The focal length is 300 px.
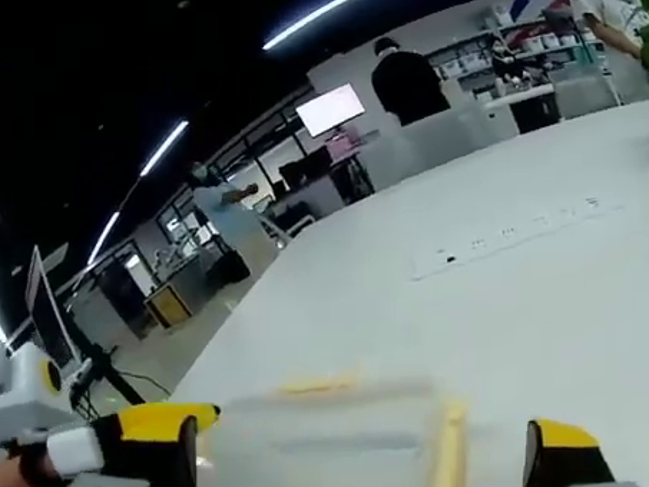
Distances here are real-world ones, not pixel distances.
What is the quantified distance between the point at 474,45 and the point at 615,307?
509.1 cm

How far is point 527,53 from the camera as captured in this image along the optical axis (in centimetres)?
319.4

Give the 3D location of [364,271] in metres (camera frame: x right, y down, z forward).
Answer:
(0.063, 0.044, 0.471)

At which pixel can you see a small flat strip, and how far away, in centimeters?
(515, 228), 32.9 centimeters

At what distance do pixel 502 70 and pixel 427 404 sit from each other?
4144 mm

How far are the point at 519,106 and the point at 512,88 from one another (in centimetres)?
116.0

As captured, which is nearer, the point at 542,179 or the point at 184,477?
the point at 184,477

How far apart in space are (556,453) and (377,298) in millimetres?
319

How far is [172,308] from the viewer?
4.49m

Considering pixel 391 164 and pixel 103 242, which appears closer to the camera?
pixel 391 164

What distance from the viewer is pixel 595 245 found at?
20.9 centimetres

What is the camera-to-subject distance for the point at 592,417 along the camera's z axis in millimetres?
98

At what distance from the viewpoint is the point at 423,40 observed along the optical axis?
3.81 metres

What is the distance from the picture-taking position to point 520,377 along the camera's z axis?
15.9 cm

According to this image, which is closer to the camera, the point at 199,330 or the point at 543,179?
the point at 543,179

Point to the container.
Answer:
(327, 476)

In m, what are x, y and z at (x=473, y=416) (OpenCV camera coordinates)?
(0.097, 0.113, 0.157)

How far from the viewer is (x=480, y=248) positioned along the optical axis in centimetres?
33.6

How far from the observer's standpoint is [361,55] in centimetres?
423.0
